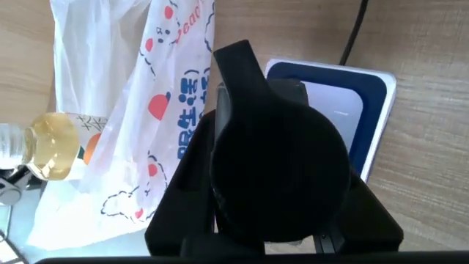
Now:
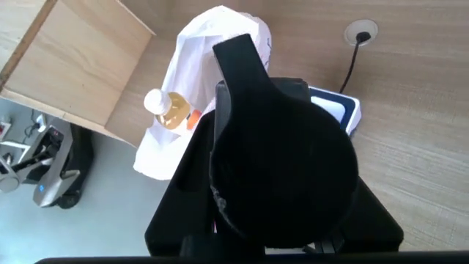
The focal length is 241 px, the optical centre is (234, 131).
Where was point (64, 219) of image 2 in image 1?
hidden
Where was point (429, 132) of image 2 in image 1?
out of view
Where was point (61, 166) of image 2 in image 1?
hidden
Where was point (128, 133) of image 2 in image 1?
hidden
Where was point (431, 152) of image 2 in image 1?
out of view
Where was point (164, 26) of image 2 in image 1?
out of view
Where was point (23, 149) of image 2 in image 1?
hidden
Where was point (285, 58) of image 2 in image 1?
out of view
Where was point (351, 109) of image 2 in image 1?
[378, 98]
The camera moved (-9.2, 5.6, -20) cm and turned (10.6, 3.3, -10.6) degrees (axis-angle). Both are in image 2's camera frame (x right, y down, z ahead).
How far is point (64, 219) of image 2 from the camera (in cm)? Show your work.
Same point in image 1: hidden, so can't triangulate
Depth by eye ≈ 167.3 cm
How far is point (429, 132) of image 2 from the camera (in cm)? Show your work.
Same point in image 1: out of view, so can't triangulate
Depth by eye ≈ 35.8 cm
